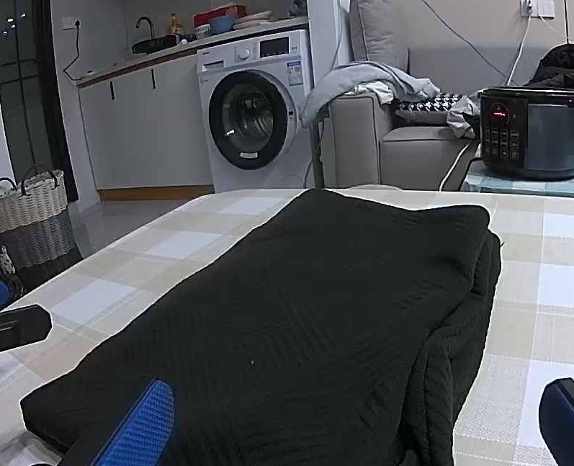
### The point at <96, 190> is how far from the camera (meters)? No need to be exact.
The point at <96, 190> sits about 3.63 m away.

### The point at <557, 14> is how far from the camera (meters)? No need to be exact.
The point at <557, 14> sits about 2.14 m away.

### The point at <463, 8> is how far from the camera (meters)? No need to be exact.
The point at <463, 8> sits about 2.41 m away.

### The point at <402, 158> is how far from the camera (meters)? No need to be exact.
The point at <402, 158> sits about 2.02 m away.

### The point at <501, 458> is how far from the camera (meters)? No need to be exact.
The point at <501, 458> sits about 0.17 m away.

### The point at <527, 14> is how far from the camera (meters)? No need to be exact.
The point at <527, 14> sits about 2.24 m away.

